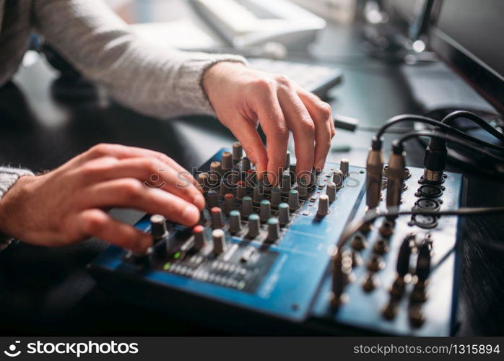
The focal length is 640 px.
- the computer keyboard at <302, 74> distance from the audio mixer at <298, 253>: 406 mm
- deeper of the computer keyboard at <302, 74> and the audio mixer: the computer keyboard
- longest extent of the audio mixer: 275 mm
